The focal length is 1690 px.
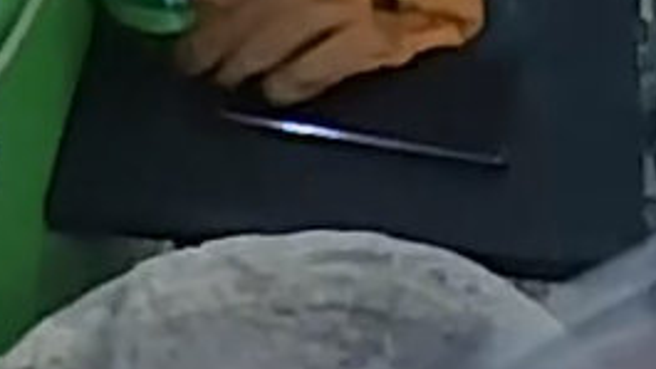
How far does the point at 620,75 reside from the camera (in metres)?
0.915

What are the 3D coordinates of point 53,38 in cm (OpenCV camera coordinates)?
(-14.2, -7.6, 86.5)

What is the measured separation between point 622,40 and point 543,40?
0.151 feet

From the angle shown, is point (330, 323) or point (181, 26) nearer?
point (330, 323)

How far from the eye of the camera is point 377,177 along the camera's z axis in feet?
2.878

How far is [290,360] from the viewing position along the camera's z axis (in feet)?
2.089

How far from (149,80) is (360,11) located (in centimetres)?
12.0

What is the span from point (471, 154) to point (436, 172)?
2.0cm

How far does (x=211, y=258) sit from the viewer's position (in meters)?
0.676

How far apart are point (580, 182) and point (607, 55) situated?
3.77 inches

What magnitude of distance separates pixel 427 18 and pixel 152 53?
0.151 metres

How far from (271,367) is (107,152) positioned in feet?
0.978

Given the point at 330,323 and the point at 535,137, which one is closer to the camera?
the point at 330,323

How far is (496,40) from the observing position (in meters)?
0.928

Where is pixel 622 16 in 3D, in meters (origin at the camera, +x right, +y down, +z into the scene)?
(0.163, -0.093, 0.951)

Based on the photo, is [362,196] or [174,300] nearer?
[174,300]

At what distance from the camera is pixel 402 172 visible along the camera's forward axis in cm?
87.5

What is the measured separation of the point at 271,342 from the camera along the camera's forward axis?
2.108 ft

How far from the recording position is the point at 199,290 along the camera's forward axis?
0.662 metres

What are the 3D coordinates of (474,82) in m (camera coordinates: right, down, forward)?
(0.077, -0.054, 0.902)

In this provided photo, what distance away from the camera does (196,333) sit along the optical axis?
649mm
